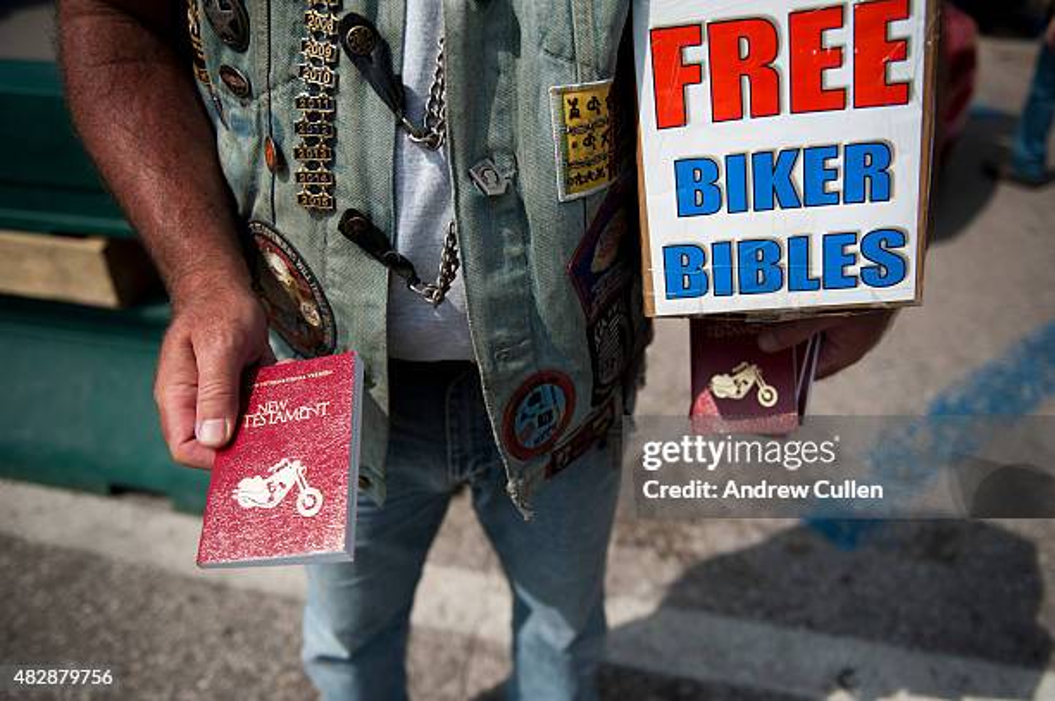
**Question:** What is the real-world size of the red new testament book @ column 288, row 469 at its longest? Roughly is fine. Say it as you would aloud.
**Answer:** Fourteen centimetres

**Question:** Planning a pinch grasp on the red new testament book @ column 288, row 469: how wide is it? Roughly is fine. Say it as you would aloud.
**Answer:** Eight centimetres

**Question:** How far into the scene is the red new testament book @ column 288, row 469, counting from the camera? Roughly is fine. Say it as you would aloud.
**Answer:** Seventy-seven centimetres

